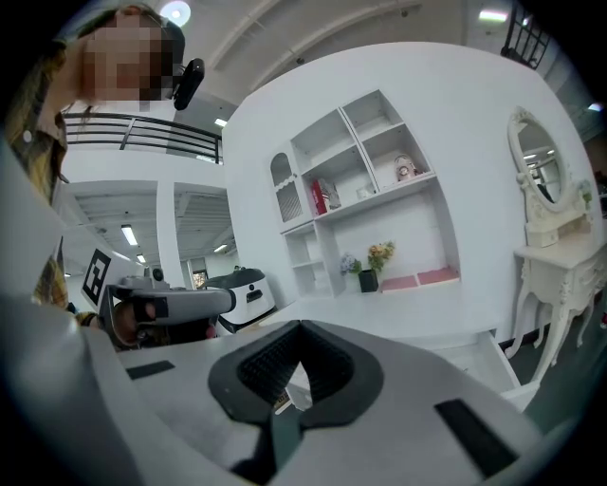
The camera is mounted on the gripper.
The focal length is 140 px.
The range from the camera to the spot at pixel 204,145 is 190 cm.
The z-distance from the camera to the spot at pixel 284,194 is 97 cm.
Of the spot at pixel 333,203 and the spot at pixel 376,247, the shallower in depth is the spot at pixel 376,247.
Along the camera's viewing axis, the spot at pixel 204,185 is 167 cm out.
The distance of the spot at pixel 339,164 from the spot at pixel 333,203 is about 26 cm.
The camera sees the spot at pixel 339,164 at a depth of 83 cm.
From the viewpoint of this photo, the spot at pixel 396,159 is 67 cm away.
